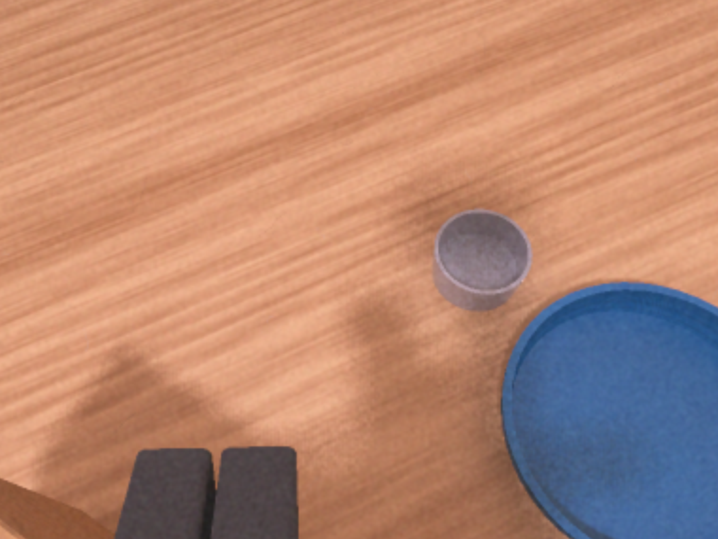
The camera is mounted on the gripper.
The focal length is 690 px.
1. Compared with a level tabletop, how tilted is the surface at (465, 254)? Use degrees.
0 degrees
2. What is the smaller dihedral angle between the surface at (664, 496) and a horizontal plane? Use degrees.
0 degrees
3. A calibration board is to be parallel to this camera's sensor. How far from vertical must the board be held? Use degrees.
64 degrees
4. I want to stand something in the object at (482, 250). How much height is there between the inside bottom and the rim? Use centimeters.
1.7 cm
